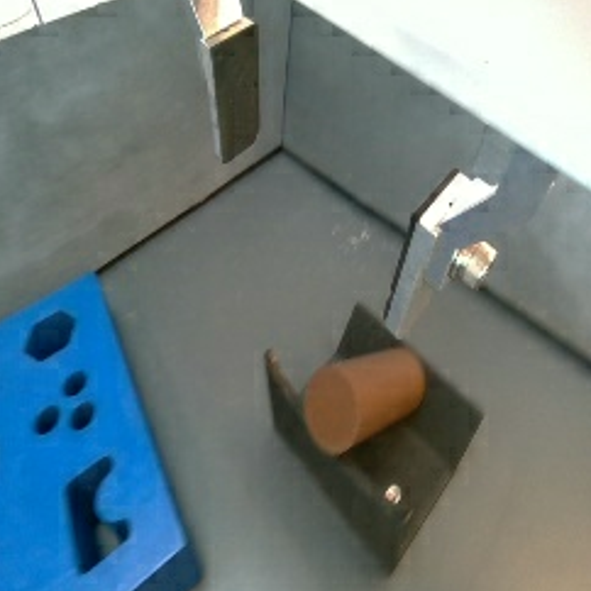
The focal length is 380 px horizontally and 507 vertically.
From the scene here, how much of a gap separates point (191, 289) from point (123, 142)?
16.2cm

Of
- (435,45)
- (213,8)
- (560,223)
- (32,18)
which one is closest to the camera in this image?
(435,45)

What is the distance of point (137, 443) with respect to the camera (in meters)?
0.262

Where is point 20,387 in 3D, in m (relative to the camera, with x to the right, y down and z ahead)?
(-0.216, 0.054, 0.293)

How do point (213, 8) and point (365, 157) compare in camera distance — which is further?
point (365, 157)

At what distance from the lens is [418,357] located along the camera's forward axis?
0.306 m

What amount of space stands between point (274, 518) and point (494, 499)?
0.161 metres

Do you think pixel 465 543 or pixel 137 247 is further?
pixel 137 247

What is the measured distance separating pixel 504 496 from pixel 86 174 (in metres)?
0.467

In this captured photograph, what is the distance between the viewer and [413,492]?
279mm

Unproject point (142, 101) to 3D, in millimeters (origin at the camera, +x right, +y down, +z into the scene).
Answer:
(-186, -178, 457)

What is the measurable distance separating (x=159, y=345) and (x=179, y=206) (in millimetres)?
158

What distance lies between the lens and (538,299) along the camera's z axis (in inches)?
13.97

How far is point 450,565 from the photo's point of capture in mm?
259

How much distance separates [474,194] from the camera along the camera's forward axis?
0.098m

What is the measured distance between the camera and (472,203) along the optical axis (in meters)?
0.097

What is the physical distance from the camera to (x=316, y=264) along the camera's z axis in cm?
42.4

